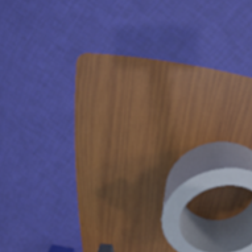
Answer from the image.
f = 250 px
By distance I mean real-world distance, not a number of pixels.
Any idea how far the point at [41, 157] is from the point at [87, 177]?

2.1 inches

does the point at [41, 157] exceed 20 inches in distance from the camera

nope

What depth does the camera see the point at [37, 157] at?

10.1 inches

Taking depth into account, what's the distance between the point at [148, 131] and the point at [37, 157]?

4.8 inches

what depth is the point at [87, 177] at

9.9 inches

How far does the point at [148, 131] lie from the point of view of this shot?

8.7 inches

